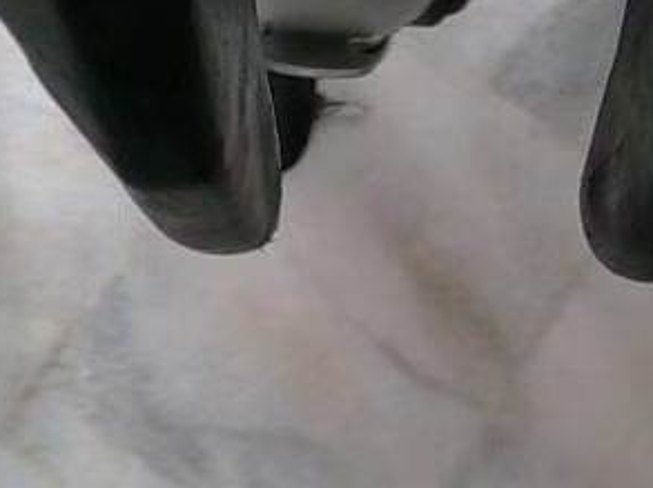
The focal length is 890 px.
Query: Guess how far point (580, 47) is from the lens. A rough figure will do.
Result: The depth is 26 in.
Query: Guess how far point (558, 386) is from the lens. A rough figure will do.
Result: The depth is 25 in.
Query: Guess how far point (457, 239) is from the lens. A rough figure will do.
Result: The depth is 25 in.
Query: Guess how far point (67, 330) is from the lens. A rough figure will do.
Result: The depth is 24 in.
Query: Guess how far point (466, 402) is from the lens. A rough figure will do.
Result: The depth is 25 in.
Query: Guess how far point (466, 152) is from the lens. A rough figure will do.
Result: The depth is 25 in.
